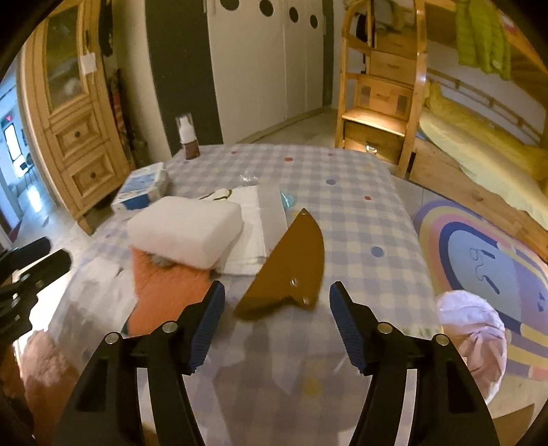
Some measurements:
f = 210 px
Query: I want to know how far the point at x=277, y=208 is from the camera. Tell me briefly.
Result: The point at x=277, y=208 sits 23.4cm from the camera.
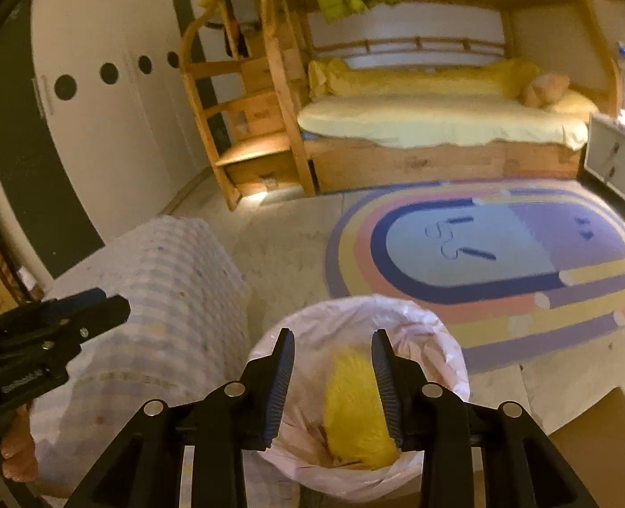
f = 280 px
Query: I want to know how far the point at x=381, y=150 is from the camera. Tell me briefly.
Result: The point at x=381, y=150 sits 111.7cm from the camera.
